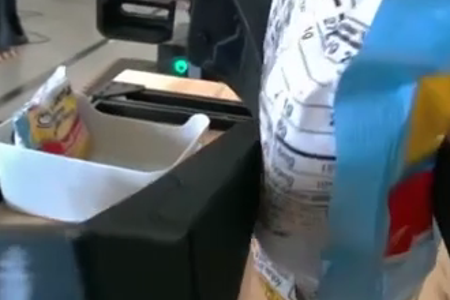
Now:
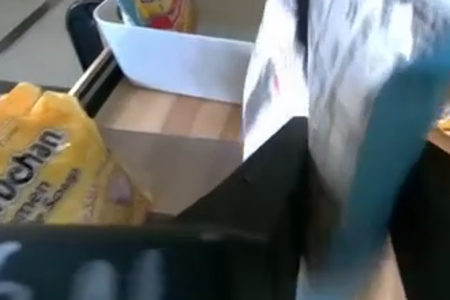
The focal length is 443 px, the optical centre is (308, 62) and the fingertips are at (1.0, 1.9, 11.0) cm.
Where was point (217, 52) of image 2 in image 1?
[100, 178]
